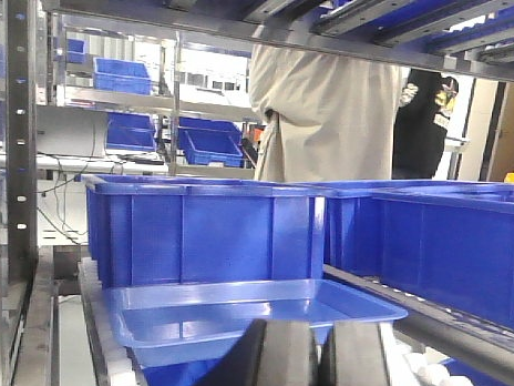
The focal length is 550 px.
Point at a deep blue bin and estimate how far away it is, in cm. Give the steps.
Pixel: (160, 233)
Endpoints: (95, 233), (322, 240)
Apparent span = sqrt((322 - 95)**2 + (240 - 233)**2) = 227 px
Real span ~ 33.1 cm
Depth = focal length * real span / apparent span = 550 * 33.1 / 227 = 80.2 cm
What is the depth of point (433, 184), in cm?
112.5
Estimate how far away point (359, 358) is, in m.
0.097
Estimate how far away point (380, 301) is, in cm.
75.4
